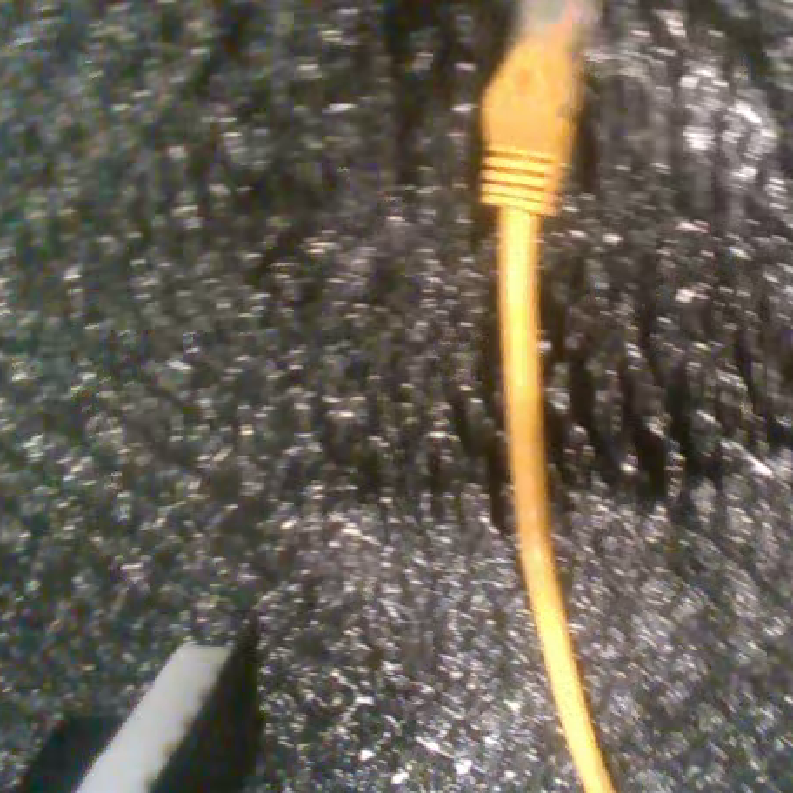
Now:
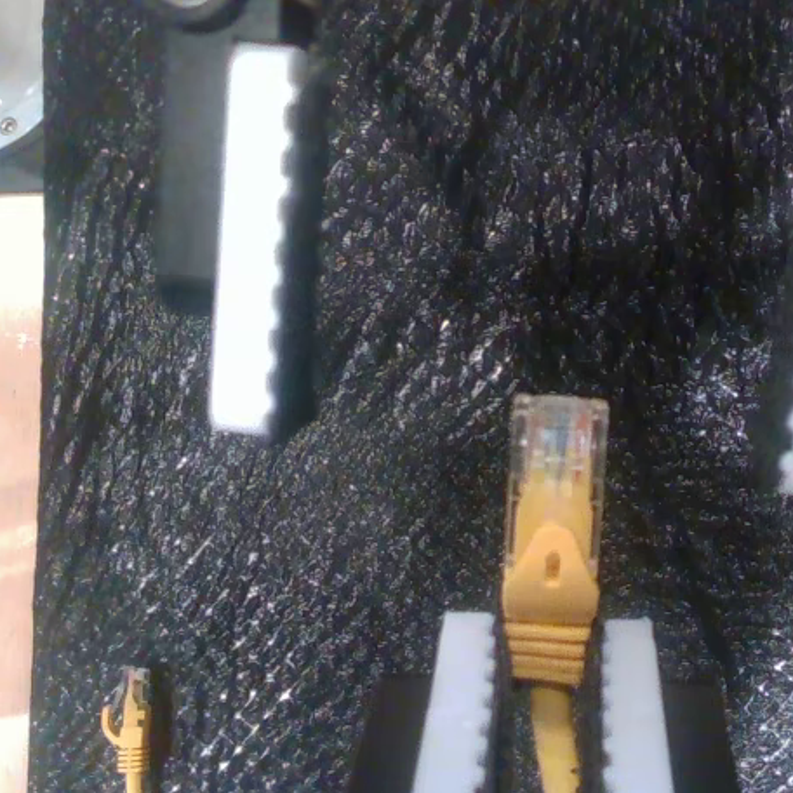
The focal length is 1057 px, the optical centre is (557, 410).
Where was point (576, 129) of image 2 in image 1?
out of view
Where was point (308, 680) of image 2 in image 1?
out of view
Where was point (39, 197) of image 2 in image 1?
out of view
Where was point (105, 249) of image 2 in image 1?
out of view
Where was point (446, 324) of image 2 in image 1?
out of view
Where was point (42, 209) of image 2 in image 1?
out of view
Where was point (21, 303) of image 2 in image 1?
out of view
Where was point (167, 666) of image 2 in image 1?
out of view
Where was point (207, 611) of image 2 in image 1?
out of view
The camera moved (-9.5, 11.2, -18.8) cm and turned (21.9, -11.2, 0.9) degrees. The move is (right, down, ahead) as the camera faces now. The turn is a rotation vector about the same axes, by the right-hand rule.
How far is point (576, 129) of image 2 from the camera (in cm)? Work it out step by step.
Match in image 1: out of view, so can't triangulate
Depth ≈ 38.9 cm
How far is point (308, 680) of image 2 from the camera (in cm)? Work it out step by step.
Match in image 1: out of view, so can't triangulate
Depth ≈ 38.7 cm
